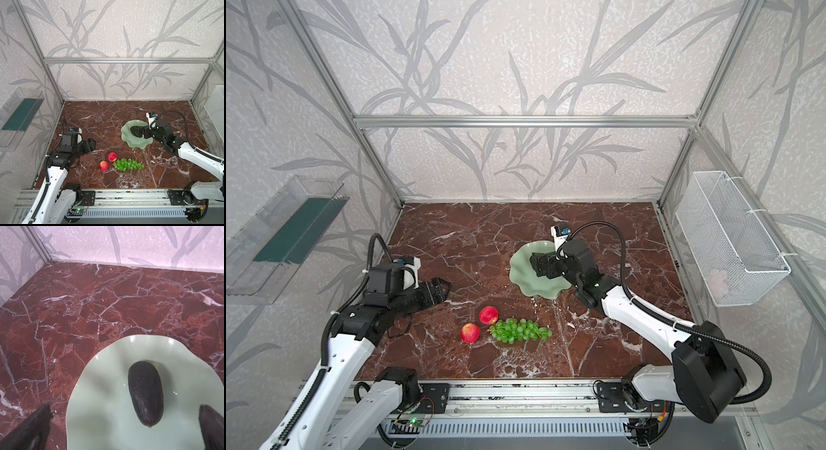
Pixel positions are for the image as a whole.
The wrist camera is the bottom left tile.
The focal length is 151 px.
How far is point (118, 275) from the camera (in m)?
0.503
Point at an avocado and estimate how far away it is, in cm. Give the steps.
Position in the image: (146, 394)
Opposite edges: (131, 397), (162, 390)
Apparent size = sqrt((162 - 131)**2 + (397 - 390)**2) = 32 px
True size ~ 4.9 cm
Depth = focal length * true size / apparent size = 151 * 4.9 / 32 = 23.1 cm
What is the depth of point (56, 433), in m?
0.275
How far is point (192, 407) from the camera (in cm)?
22.8
